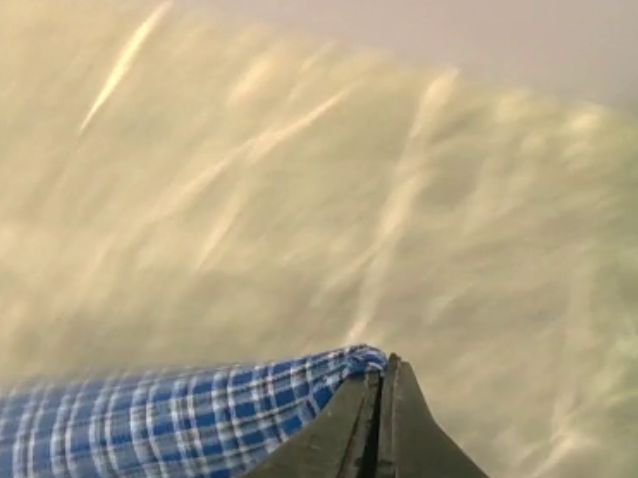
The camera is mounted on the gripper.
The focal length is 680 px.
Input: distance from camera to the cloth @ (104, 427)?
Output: Roughly 26.6 cm.
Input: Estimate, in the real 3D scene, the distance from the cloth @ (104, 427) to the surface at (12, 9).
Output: Estimated: 19.4 cm.
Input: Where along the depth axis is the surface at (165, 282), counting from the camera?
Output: That's 30.7 cm.
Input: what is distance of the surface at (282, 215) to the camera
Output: It's about 32.7 cm away.
